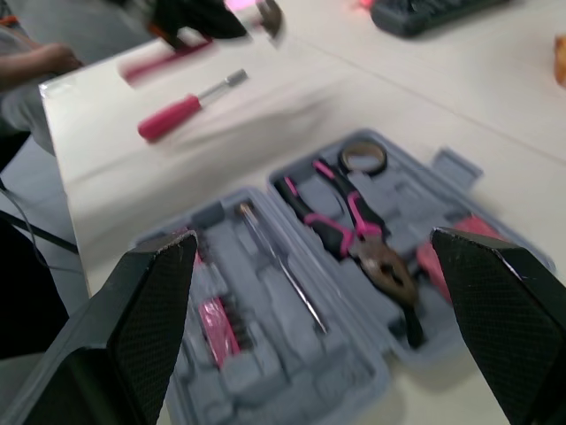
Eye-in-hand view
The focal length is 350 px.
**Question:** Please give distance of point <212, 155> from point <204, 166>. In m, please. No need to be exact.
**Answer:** I get 0.02 metres.

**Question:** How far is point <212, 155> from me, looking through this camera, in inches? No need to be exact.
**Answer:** It's about 15 inches away.

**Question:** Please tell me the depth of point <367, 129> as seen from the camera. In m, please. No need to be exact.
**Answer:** Its depth is about 0.34 metres.

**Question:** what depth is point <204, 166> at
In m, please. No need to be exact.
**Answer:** 0.37 metres or so.

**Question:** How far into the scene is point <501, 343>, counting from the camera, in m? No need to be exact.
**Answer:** Maybe 0.07 metres.

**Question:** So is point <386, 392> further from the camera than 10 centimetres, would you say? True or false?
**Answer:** True.

